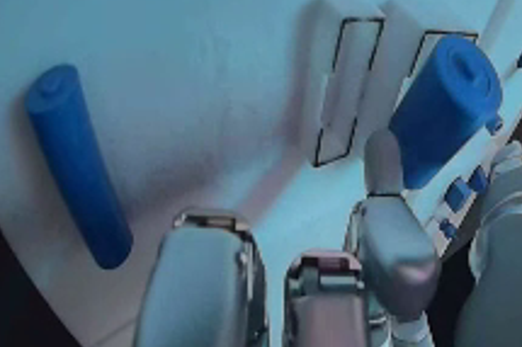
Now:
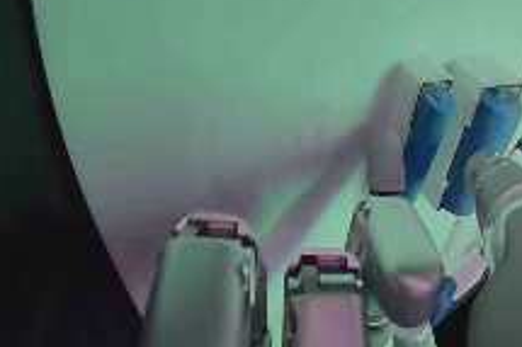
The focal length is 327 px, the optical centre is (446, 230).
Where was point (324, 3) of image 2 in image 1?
out of view
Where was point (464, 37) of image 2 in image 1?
out of view
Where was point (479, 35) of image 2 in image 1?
out of view
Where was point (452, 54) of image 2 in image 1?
out of view
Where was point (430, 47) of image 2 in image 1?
out of view
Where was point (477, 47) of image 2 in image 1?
out of view
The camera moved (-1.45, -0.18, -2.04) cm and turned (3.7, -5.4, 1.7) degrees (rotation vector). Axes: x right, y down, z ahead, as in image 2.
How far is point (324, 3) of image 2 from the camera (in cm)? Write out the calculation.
Same point in image 1: out of view, so can't triangulate
Depth by eye ≈ 8.2 cm
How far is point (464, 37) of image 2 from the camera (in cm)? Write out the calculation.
Same point in image 1: out of view, so can't triangulate
Depth by eye ≈ 13.6 cm
